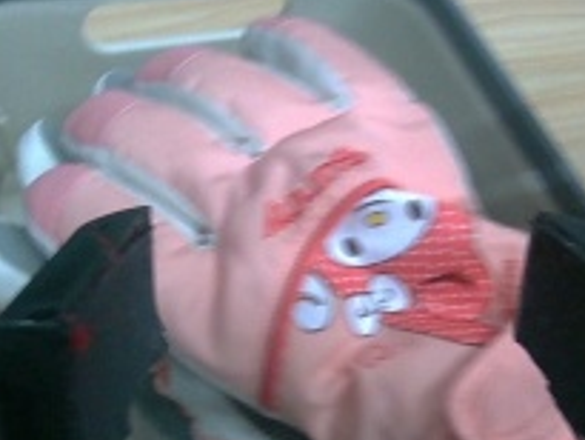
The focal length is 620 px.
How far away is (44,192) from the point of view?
15.9 centimetres

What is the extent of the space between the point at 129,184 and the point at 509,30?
12.54 inches

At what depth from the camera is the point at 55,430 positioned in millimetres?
69

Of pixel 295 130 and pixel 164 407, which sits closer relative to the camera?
pixel 295 130

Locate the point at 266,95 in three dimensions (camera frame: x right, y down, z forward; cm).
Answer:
(-0.7, -3.3, 16.6)

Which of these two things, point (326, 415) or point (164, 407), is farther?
point (164, 407)

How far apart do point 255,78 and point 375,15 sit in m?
0.119

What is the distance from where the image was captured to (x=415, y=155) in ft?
0.524

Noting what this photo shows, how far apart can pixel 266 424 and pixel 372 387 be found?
0.038 meters

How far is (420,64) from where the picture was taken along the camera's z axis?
0.263 meters

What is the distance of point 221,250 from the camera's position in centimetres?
13.9

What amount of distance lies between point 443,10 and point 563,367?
7.64 inches

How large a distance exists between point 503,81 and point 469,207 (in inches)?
3.56

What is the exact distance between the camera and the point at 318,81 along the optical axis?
0.565 feet

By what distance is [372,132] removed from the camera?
0.159 metres

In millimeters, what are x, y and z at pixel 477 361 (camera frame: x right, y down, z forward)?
(38, 29, 126)

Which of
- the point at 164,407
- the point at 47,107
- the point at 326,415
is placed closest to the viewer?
the point at 326,415

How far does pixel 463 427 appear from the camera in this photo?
0.119 meters

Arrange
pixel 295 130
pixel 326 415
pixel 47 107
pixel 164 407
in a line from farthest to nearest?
pixel 47 107
pixel 164 407
pixel 295 130
pixel 326 415

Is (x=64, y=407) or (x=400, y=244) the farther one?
(x=400, y=244)

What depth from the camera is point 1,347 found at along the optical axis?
6.7cm

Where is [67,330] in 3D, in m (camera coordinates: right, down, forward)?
(-0.025, 0.012, 0.067)

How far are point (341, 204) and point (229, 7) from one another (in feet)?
0.487
